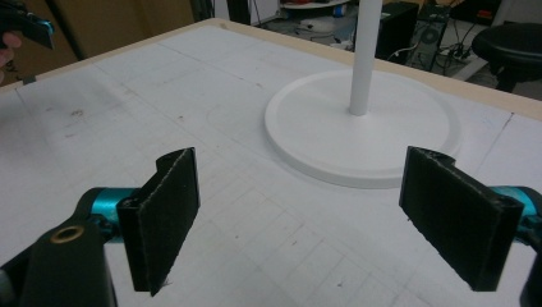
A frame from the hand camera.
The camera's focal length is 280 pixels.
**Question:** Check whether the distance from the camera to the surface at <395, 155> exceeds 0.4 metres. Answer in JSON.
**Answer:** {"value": false}

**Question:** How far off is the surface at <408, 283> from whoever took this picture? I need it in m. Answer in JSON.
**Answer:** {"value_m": 0.177}

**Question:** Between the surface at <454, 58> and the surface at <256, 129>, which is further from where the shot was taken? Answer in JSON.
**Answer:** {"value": "surface at <454, 58>"}

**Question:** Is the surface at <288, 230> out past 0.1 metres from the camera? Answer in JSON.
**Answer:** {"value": true}

